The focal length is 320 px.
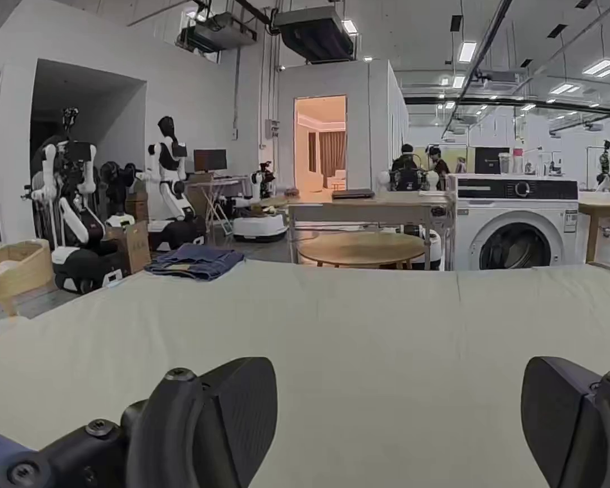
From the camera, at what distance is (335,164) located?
263.69 inches

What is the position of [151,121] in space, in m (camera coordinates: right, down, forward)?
(-2.472, -1.767, 4.461)

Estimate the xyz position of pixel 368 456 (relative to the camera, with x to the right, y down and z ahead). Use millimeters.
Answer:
(55, 238, 307)

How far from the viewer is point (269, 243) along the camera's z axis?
3977 millimetres

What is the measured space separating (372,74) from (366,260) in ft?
17.81

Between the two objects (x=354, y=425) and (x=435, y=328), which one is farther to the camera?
(x=435, y=328)

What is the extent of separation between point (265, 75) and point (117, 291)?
611.0cm

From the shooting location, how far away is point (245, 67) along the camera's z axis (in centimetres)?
572.6

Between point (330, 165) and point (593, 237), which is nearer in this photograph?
point (593, 237)

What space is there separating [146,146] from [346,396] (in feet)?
16.42

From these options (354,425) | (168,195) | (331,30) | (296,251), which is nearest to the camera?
(354,425)

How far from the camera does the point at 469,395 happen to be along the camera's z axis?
370 millimetres

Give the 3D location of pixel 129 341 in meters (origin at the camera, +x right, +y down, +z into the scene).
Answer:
(-0.354, 0.191, 0.573)

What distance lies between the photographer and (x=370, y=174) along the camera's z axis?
6109 mm

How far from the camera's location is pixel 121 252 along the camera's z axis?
2.66 m

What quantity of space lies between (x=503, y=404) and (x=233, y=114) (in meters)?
6.49

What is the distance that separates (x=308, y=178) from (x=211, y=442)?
6990 mm

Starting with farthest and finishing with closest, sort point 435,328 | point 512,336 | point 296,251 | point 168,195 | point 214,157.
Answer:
point 214,157
point 168,195
point 296,251
point 435,328
point 512,336

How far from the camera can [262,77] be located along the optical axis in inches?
227.40

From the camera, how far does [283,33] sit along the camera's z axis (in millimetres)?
4743

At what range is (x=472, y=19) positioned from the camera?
20.380 ft

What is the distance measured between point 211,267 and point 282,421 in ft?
2.15

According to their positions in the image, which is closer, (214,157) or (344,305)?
(344,305)
